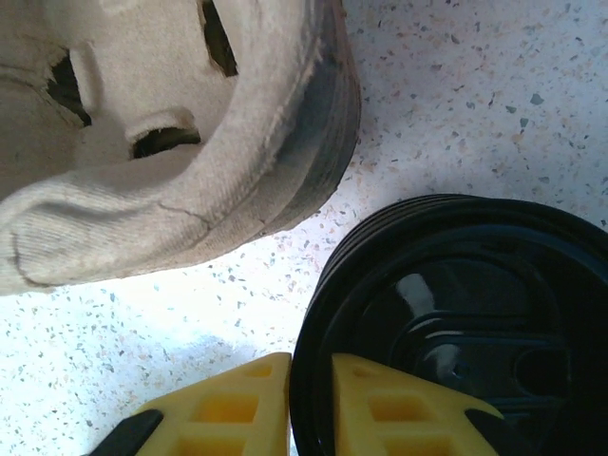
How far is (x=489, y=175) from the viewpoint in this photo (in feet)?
0.47

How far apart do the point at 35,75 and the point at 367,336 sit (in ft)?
0.37

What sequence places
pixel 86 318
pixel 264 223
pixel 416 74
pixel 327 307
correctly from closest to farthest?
pixel 264 223, pixel 327 307, pixel 416 74, pixel 86 318

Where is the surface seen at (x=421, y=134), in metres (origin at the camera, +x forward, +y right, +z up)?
(0.147, 0.046, 0.039)

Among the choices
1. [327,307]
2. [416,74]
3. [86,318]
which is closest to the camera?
[327,307]

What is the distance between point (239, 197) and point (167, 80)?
61 millimetres

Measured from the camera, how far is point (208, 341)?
0.583ft

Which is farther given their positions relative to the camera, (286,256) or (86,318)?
(86,318)

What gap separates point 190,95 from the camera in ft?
0.31

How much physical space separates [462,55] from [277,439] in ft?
0.47

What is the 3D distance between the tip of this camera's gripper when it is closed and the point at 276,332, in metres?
0.08

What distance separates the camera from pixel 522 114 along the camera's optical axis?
138mm

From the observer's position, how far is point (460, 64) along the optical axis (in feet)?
0.46

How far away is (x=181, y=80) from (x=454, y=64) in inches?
4.07

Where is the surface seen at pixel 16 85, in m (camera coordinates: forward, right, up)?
(0.093, -0.073, 0.037)

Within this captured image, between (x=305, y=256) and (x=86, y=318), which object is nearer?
(x=305, y=256)

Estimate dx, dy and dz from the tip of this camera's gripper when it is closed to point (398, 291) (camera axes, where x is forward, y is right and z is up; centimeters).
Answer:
(1.0, 2.4, 1.8)

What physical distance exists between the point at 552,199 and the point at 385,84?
0.254 feet

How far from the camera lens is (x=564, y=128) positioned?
0.14m

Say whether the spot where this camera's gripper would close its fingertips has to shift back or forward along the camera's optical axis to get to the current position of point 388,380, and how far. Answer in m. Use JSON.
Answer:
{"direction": "back", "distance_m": 0.020}

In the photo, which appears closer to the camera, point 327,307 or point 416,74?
point 327,307

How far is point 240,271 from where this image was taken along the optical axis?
6.70 inches

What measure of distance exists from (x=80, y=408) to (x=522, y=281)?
22.2cm

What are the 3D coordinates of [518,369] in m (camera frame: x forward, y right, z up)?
(0.100, 0.058, -0.037)

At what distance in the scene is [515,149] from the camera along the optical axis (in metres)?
0.14

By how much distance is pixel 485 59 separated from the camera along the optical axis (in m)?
0.14

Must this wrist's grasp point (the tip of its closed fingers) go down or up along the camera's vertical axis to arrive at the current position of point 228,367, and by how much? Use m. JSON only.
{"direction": "down", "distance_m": 0.030}
